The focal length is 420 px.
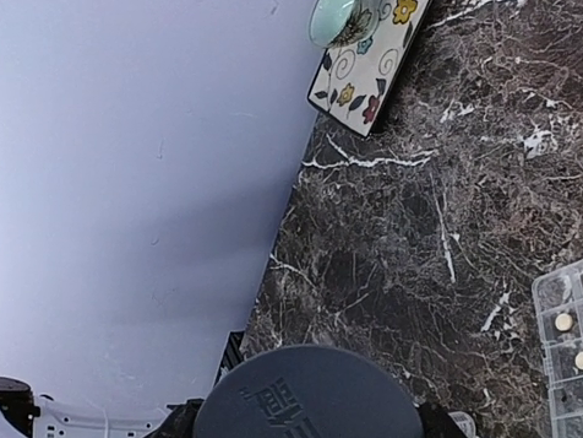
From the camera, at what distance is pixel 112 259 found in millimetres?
650

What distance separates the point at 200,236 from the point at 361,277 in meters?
0.326

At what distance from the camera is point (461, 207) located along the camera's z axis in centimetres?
36.1

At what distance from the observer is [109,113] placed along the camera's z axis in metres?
0.582

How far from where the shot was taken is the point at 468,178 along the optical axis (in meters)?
0.359

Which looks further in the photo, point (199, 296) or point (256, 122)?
point (199, 296)

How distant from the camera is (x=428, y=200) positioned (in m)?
0.402

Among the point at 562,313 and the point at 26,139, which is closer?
the point at 562,313

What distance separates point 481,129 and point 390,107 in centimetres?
15.4

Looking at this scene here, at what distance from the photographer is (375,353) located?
0.424m

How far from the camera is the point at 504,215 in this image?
12.52 inches

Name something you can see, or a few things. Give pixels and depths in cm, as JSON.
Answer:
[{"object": "round grey cap", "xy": [308, 426], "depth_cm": 7.9}]

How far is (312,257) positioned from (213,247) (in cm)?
21.3

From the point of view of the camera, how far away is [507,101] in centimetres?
33.1

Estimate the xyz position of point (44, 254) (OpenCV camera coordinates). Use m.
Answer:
(-0.403, 0.059, 0.603)

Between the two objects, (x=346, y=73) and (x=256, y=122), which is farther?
(x=256, y=122)

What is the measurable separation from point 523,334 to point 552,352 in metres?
0.031

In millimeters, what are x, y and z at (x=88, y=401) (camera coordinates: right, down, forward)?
(-398, 356, 704)
